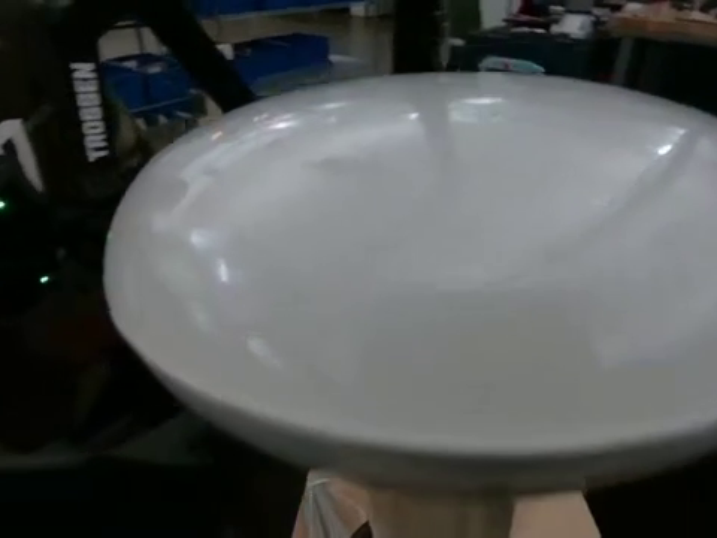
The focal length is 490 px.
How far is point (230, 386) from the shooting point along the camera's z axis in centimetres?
6.0

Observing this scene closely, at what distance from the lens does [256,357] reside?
0.063m

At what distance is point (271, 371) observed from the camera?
6.1 cm

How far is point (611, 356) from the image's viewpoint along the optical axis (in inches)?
2.25

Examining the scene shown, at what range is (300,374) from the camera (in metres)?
0.061

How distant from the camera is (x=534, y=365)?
0.188 feet

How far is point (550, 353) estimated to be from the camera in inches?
2.29

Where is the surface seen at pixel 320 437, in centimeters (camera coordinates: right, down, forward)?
(-0.4, 1.9, 5.5)

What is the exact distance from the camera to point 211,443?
0.064 meters

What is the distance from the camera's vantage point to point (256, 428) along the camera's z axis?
0.189 feet
